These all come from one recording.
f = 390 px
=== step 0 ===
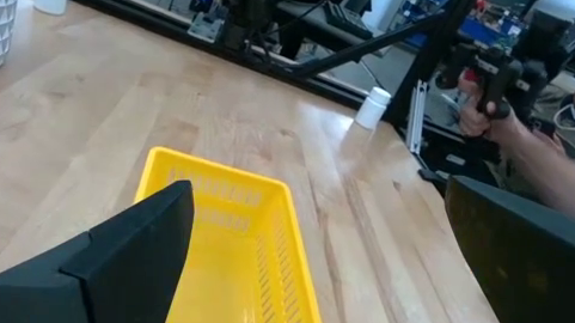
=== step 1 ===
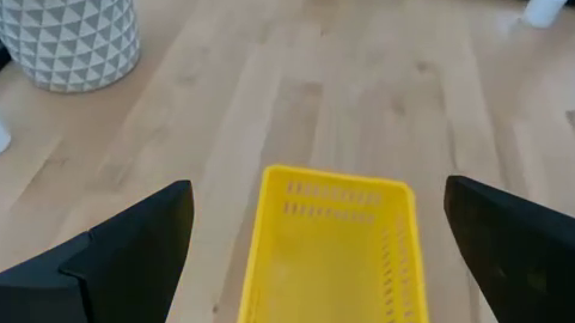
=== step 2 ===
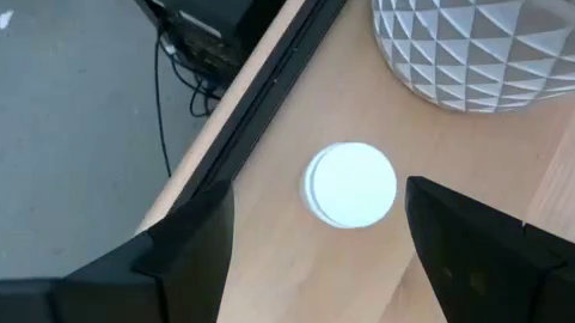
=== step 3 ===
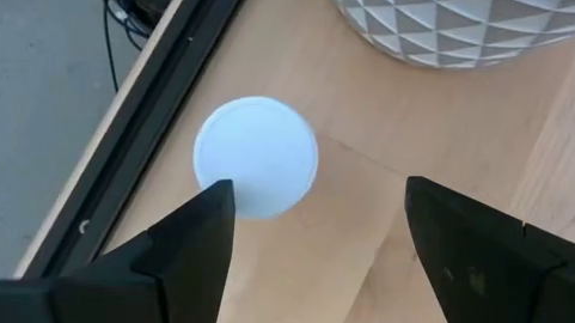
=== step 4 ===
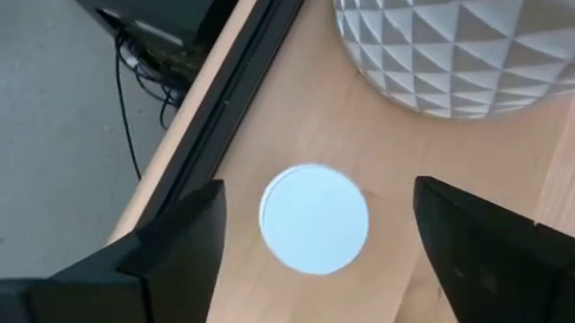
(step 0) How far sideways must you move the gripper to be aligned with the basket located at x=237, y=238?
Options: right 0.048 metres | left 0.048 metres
left 0.048 metres
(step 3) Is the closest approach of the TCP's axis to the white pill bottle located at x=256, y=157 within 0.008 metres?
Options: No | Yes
No
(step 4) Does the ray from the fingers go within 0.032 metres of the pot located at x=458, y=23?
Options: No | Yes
No
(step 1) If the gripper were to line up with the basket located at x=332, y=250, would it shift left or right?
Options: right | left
right
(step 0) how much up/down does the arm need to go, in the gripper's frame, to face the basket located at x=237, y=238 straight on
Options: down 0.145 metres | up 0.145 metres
down 0.145 metres
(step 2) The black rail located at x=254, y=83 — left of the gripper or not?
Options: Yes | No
Yes
